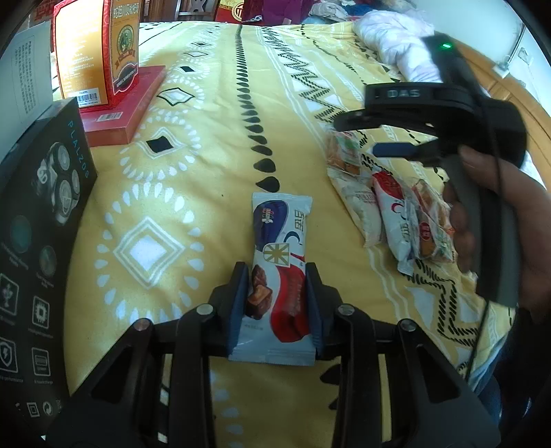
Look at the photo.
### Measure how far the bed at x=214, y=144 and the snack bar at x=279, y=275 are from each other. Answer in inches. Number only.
5.0

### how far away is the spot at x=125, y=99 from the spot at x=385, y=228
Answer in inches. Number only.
11.2

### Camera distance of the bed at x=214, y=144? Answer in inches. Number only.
6.6

